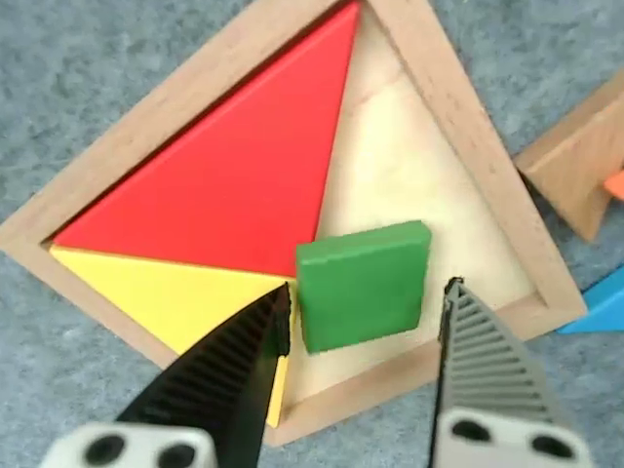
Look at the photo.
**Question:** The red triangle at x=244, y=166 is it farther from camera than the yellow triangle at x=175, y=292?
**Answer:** no

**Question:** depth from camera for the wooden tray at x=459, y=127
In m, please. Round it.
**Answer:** ~0.10 meters

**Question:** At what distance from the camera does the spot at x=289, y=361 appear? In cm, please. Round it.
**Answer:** ~15 centimeters

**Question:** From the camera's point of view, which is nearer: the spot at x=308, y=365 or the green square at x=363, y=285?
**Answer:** the green square at x=363, y=285

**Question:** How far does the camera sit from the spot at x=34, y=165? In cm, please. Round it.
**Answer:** ~12 centimeters

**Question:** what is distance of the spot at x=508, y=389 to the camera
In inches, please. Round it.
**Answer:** ~3 inches

